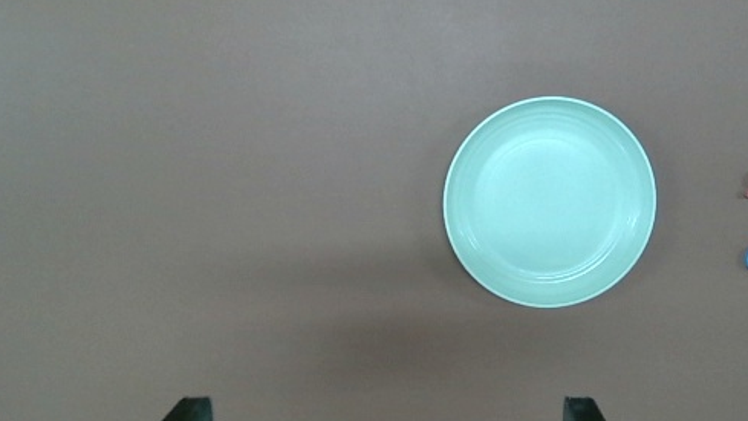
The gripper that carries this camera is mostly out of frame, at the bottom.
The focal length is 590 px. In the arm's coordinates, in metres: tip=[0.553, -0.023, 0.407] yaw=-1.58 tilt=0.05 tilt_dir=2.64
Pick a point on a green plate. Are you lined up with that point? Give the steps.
Green plate: pixel (549, 202)
Going straight down, the gripper lands at: (425, 195)
Error right in the image ≈ 0.118 m
Error up in the image ≈ -0.009 m
Image right, in the arm's axes = (cos(yaw), sin(yaw)) = (cos(-1.58), sin(-1.58)) = (-0.009, -1.000)
Image up, in the arm's axes = (-sin(yaw), cos(yaw)) = (1.000, -0.009)
Move = error right × image right + error up × image up = 0.118 × (-0.009, -1.000) + (-0.009) × (1.000, -0.009) = (-0.010, -0.118) m
New position = tip + move = (0.553, -0.023) + (-0.010, -0.118) = (0.543, -0.141) m
Length of the move = √((-0.010)² + (-0.118)²) = 0.118 m
Lined up (within 0.02 m)? 0.118 ≥ 0.02, so no
